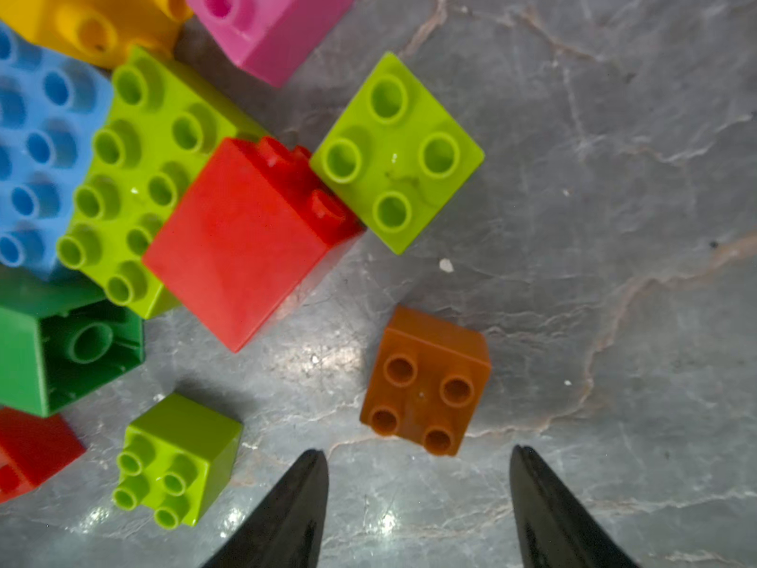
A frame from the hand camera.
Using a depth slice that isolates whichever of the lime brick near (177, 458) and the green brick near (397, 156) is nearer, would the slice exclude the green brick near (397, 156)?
No
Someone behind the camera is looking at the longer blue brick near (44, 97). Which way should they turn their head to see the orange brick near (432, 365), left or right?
Right
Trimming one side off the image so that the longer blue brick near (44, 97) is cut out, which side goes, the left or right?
Left
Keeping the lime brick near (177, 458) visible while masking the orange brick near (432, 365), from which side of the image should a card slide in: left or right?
Right
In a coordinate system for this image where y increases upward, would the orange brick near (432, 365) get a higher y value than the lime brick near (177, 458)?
Yes
